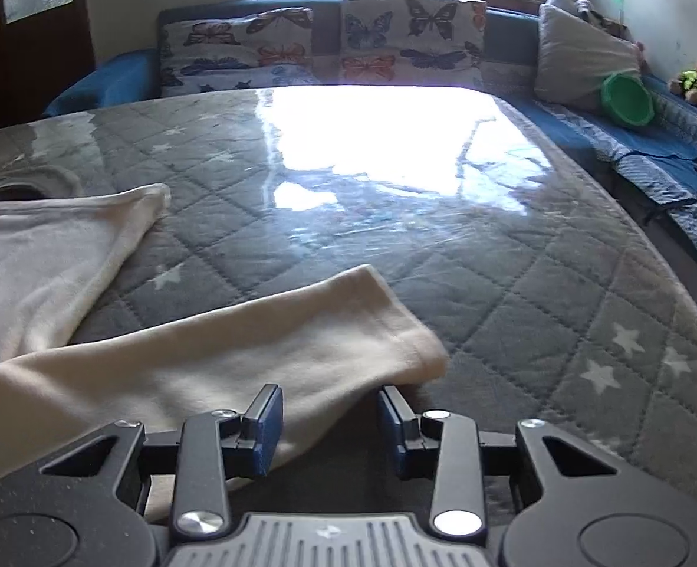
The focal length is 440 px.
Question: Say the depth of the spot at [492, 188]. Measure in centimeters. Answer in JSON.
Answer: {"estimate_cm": 33.8}

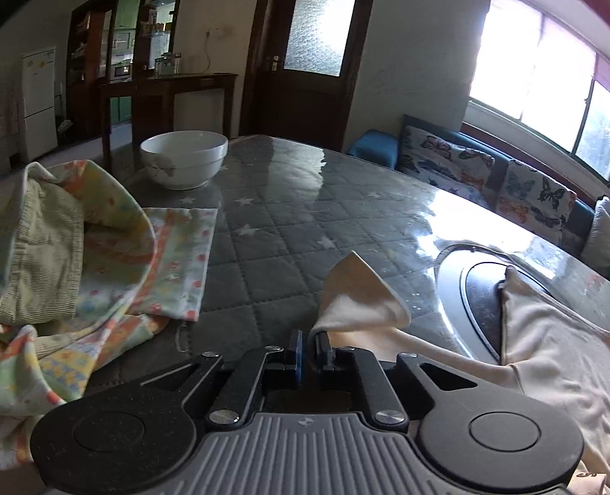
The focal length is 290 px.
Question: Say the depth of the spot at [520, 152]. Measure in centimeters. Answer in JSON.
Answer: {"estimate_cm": 167.7}

